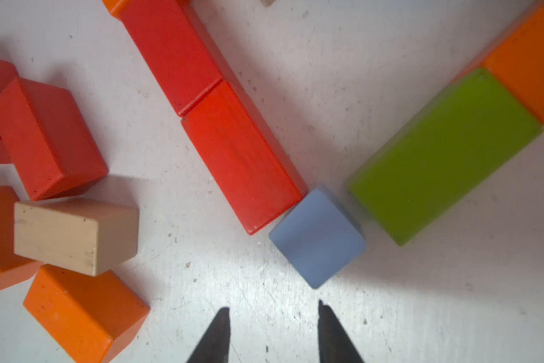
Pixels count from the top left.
**how far till the fingertips are even with the orange brick at (88, 311)**
about 1.2in

**Depth estimate for the green brick at (471, 129), please.**
about 3.7in

**From fingertips to the light blue block at (317, 236), what's the distance?**
about 1.3in

**How far must the arm move sideways so the gripper is aligned with the orange brick at (88, 311)?**
4.1in to the left

**the move, not forward, that aims the claw at the green brick at (471, 129)?**
2.8in to the right, 2.4in up

